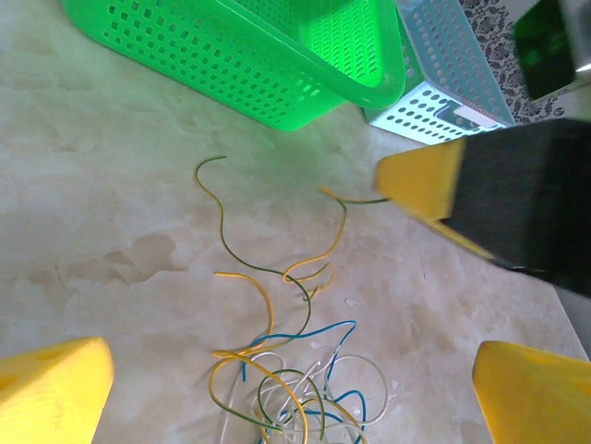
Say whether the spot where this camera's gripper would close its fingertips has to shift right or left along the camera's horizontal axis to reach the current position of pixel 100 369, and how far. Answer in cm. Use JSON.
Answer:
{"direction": "left", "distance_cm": 4.8}

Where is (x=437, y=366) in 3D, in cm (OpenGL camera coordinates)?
(13.2, -12.6, -32.2)

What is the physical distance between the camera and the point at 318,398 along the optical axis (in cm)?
23.3

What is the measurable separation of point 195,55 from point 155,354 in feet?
0.603

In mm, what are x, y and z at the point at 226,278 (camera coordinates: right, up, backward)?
(-40, -35, -234)

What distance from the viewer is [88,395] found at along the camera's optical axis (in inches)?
3.36

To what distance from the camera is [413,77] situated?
35.3 centimetres

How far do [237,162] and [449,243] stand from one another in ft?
0.891

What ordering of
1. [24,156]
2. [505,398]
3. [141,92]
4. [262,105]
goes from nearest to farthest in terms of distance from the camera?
[505,398], [24,156], [141,92], [262,105]

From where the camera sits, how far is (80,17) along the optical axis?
22.2cm

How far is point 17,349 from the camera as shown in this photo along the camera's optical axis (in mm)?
160

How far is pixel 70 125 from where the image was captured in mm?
212

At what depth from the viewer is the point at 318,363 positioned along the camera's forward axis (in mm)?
250

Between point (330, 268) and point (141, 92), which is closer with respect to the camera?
point (141, 92)

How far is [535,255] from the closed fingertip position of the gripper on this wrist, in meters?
0.107

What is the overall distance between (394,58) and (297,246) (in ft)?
0.545

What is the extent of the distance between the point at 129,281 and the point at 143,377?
0.051 metres

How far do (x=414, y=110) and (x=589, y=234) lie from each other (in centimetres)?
28.8

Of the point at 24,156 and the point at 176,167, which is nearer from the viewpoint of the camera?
the point at 24,156

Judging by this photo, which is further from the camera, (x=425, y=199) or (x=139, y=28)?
(x=139, y=28)

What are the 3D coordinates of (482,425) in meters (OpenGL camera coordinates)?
(0.176, -0.182, -0.327)

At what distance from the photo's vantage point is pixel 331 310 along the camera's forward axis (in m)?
0.275

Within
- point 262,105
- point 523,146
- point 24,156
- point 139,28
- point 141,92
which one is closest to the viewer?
point 523,146

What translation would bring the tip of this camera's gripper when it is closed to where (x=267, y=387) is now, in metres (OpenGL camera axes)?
(-0.014, -0.065, -0.128)

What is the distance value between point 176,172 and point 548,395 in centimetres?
22.4

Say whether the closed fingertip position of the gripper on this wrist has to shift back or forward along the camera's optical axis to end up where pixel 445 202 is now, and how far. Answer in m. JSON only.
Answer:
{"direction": "forward", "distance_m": 0.050}

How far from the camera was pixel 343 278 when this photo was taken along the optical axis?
29.6cm
